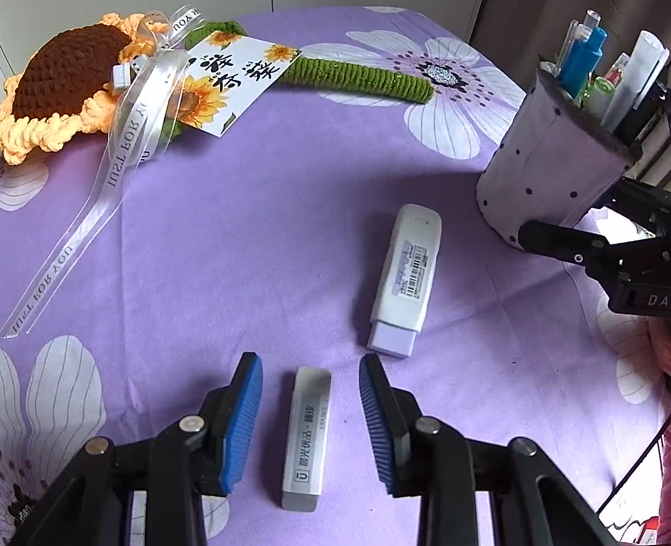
Input: So how far away from us is pixel (328, 299) in this picture?
Output: 0.159 m
Input: At what distance from the camera does pixel (478, 173) appear?
Output: 0.212 m
Input: What's the z-distance of pixel (51, 337) from the camera?
Output: 0.132 m
Input: I'd like the distance from the camera to pixel (554, 131).
Output: 0.119 m
Input: distance from pixel (575, 179) to pixel (554, 131)?
Output: 0.026 m
Input: Give the 3D distance separating pixel (328, 299) and pixel (225, 362).
Output: 0.058 m
